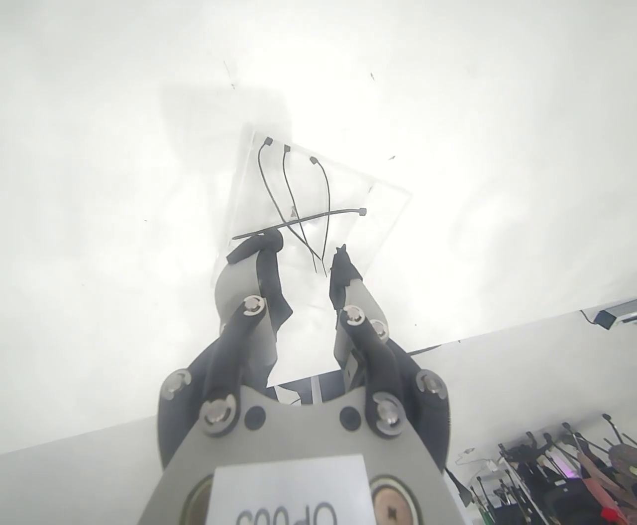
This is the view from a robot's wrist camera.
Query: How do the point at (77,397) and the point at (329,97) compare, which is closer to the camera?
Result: The point at (329,97).
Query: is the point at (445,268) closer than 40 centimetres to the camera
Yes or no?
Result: Yes.
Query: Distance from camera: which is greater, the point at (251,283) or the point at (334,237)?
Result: The point at (334,237).
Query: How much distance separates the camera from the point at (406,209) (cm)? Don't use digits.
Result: Seventeen centimetres.
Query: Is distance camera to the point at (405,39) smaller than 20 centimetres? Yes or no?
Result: Yes.
